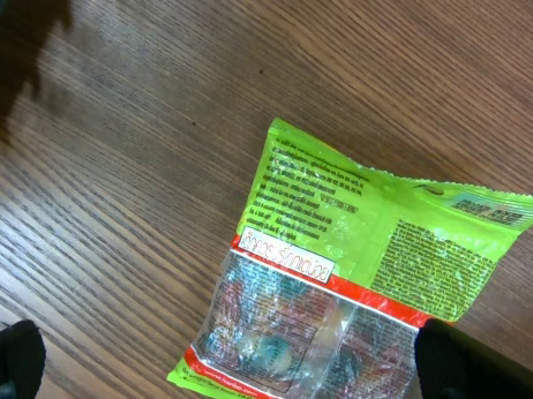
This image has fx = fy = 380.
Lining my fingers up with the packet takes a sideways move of seven centimetres right.
